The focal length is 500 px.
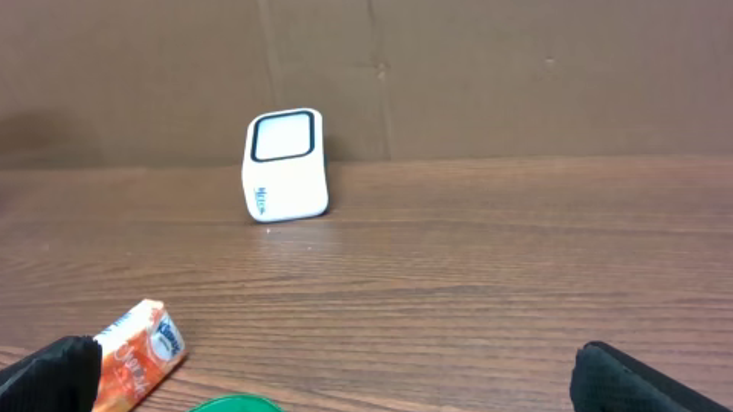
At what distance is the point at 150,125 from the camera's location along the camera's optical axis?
0.733 meters

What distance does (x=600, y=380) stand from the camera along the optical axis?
0.089 m

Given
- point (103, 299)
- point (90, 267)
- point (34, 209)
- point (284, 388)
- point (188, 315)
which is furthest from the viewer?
point (34, 209)

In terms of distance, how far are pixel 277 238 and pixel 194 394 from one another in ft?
0.654

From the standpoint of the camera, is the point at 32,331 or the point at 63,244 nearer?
the point at 32,331

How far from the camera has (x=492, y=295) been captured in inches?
15.52

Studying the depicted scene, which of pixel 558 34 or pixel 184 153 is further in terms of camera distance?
pixel 184 153

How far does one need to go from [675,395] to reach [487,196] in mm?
471

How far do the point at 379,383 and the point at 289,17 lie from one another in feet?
1.473

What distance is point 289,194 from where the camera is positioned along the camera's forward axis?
1.714 ft

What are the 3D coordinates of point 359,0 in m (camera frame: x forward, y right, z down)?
(0.564, -0.008, -0.238)

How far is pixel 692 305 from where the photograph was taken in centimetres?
35.8

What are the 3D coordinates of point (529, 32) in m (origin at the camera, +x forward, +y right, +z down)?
(0.537, 0.175, -0.188)

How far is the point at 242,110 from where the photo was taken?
2.220 feet

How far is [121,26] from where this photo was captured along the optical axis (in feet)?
2.174

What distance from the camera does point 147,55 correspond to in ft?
2.213

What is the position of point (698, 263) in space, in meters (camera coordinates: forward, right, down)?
(0.396, 0.255, 0.044)

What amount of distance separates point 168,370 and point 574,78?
492mm

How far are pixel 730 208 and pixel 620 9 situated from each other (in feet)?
0.711

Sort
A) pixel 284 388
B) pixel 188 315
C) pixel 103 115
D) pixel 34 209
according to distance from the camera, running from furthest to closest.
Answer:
pixel 103 115
pixel 34 209
pixel 188 315
pixel 284 388

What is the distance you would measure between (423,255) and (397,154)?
228 millimetres

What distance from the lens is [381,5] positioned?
56.0cm

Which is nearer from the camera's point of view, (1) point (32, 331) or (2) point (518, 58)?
(1) point (32, 331)
